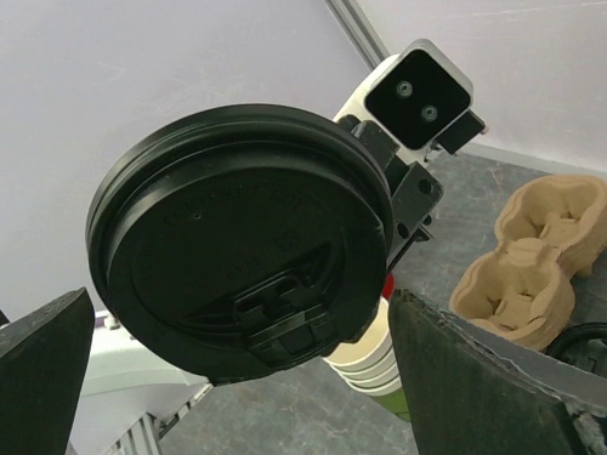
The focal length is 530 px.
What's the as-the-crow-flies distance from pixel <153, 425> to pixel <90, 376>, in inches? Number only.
24.0
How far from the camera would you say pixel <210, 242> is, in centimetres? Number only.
13.7
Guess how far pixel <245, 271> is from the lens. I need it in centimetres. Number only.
14.7
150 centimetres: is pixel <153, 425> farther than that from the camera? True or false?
false
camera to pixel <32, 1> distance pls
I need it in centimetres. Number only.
65.8
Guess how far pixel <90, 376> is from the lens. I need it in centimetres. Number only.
35.9
